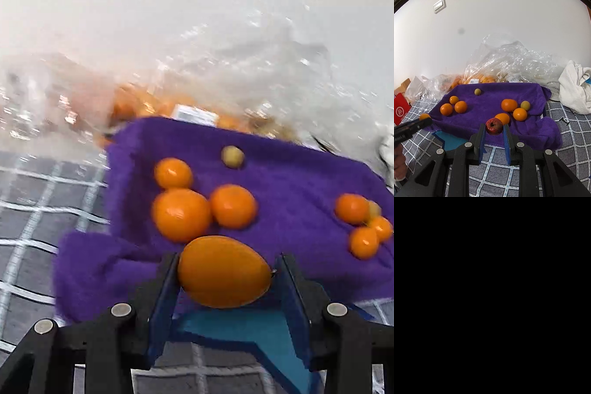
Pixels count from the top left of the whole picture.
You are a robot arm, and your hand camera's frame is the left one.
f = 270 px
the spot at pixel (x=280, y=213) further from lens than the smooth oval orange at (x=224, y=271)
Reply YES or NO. YES
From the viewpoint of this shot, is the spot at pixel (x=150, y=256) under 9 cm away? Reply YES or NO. NO
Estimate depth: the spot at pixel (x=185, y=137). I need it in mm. approximately 303 mm
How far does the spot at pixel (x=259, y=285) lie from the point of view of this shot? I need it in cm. approximately 10.7 cm
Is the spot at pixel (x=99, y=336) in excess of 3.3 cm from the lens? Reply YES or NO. YES
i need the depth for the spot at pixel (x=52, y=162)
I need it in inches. approximately 9.4 in
